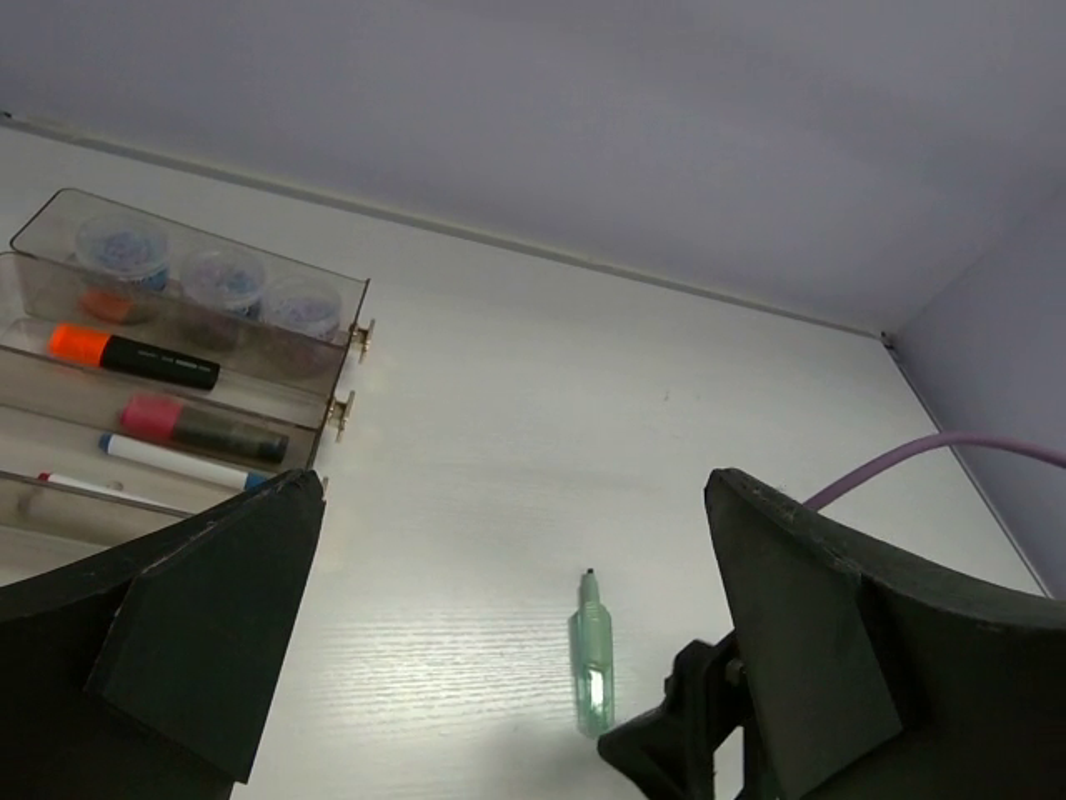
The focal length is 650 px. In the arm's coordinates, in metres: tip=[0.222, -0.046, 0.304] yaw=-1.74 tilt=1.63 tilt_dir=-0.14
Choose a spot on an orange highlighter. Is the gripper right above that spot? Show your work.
Orange highlighter: pixel (84, 345)
Where the gripper would land: (321, 783)
Gap right in the picture ≈ -0.215 m
Gap up in the picture ≈ 0.235 m
Picture right, in the arm's axes = (cos(yaw), sin(yaw)) = (cos(-1.74), sin(-1.74)) = (-0.168, -0.986)
Picture up, in the arm's axes = (-sin(yaw), cos(yaw)) = (0.986, -0.168)
Move = gap right × picture right + gap up × picture up = -0.215 × (-0.168, -0.986) + 0.235 × (0.986, -0.168) = (0.268, 0.173) m
Goal = tip + move = (0.222, -0.046) + (0.268, 0.173) = (0.490, 0.127) m
Distance to move = √(0.268² + 0.173²) = 0.319 m
Lined up (within 0.02 m)? 0.319 ≥ 0.02, so no
